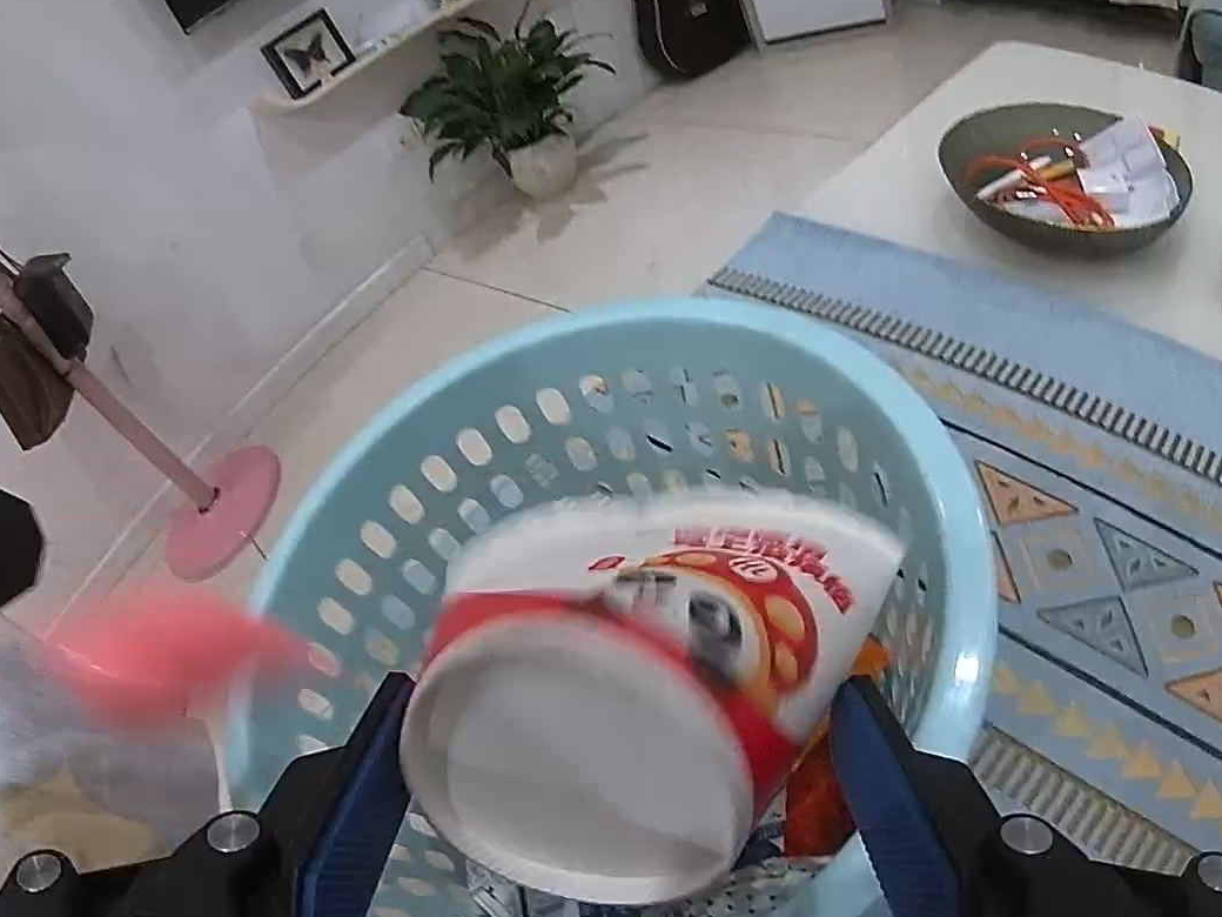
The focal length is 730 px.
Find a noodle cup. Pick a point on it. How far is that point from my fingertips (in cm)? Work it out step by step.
Where the fingertips would meet: at (641, 713), depth ≈ 12.9 cm
Noodle cup: at (636, 689), depth ≈ 9.2 cm
Forward = object depth - fingertip depth = 9.2 - 12.9 = -3.7 cm
Right of the fingertips ≈ -0.1 cm
Down from the fingertips ≈ -1.4 cm
Distance = √(forward² + right² + down²) = √((-3.7)² + (-0.1)² + (-1.4)²) = 4.0 cm
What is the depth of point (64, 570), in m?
1.423
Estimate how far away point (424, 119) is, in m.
1.583
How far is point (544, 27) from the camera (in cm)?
161.2
